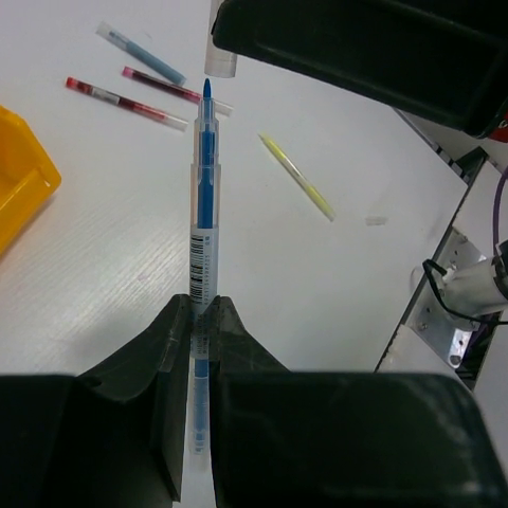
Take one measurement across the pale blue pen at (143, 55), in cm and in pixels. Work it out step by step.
Physical size ≈ 12.3 cm
Opposite edges: (98, 26), (184, 82)
Size in the image = √((184 - 98)² + (82 - 26)²) = 103 px
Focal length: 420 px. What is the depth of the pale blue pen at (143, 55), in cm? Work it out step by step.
Distance from the camera = focal length · physical size / size in the image = 420 · 12.3 / 103 = 50.2 cm
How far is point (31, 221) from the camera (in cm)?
38.4
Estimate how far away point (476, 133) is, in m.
0.128
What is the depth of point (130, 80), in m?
0.486
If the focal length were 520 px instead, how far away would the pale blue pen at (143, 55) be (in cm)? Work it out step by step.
Distance from the camera = focal length · physical size / size in the image = 520 · 12.3 / 103 = 62.1 cm
